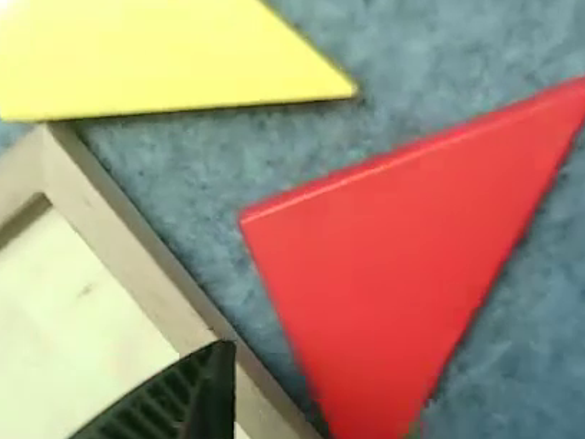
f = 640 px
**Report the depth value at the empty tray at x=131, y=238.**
Around 0.128 metres.

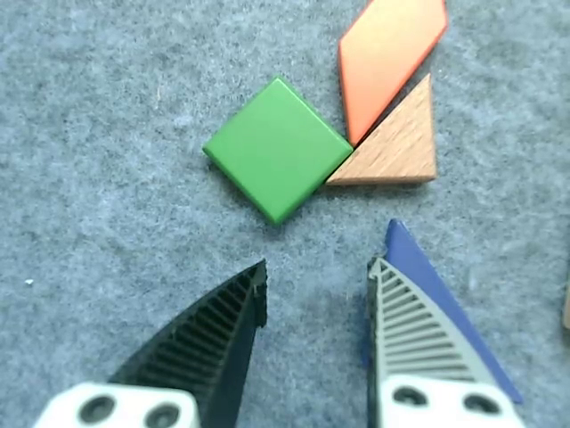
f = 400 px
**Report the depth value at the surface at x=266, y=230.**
Around 0.135 metres.

